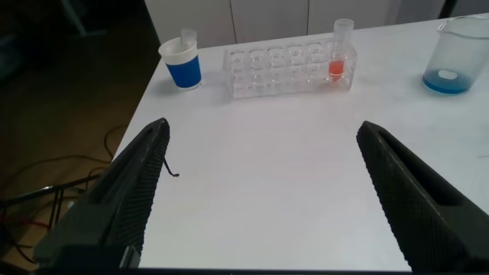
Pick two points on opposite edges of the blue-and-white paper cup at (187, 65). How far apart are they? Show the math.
Real size ≈ 11.0 cm
Opposite edges: (173, 39), (198, 86)
Size in the image = √((198 - 173)² + (86 - 39)²) = 53 px
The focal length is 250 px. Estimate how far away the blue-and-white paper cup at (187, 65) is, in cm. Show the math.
Depth = focal length · real size / size in the image = 250 · 11.0 / 53 = 51.9 cm
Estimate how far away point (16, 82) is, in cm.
245.8
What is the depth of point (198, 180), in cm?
37.7
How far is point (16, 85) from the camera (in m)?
2.407
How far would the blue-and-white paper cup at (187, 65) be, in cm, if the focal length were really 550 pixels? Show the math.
Depth = focal length · real size / size in the image = 550 · 11.0 / 53 = 114.2 cm
